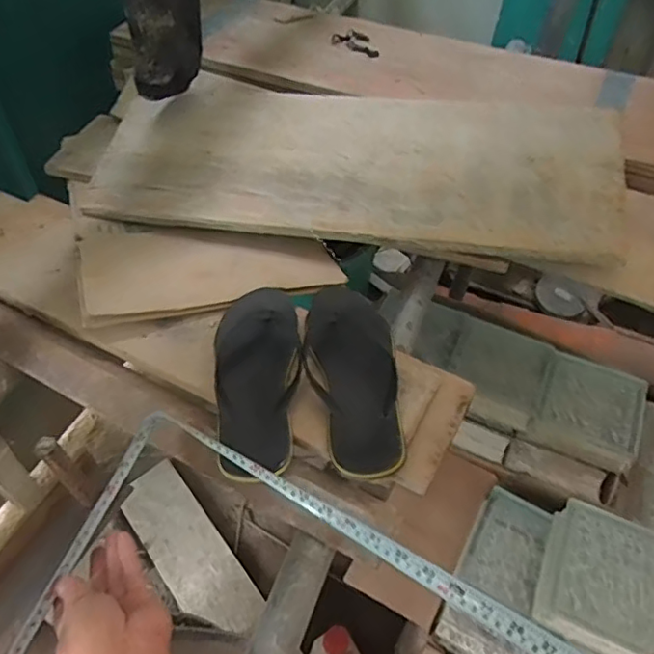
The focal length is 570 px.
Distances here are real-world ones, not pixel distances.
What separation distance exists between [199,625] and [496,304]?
1.47 m

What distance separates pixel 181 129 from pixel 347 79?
31.2 centimetres

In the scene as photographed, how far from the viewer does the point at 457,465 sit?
1.12 metres

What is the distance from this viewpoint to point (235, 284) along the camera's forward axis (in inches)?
31.03

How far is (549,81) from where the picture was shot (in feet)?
3.35

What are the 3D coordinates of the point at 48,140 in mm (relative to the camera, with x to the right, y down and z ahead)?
(-538, -361, 1102)

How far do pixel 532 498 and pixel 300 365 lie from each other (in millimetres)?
698

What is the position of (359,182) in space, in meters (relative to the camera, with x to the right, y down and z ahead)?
(0.049, -0.217, 0.856)

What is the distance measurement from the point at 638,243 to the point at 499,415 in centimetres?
51.3

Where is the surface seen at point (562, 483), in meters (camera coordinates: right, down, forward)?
(0.485, 0.322, 1.172)

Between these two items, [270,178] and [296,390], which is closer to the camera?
[296,390]

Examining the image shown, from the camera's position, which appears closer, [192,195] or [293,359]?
[293,359]

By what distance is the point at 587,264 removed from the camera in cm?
77.3

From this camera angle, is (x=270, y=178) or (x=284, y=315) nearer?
(x=284, y=315)

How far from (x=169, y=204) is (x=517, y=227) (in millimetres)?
514

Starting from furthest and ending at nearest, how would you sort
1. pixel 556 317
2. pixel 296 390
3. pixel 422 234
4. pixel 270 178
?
pixel 556 317, pixel 270 178, pixel 422 234, pixel 296 390

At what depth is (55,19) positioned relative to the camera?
103.6 cm

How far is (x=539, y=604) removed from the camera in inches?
34.55

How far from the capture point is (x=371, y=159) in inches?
34.44

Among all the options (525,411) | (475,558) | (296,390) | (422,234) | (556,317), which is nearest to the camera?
(296,390)

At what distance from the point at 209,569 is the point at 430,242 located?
99.6 centimetres

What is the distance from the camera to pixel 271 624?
1.836 feet

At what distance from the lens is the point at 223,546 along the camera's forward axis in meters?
1.40
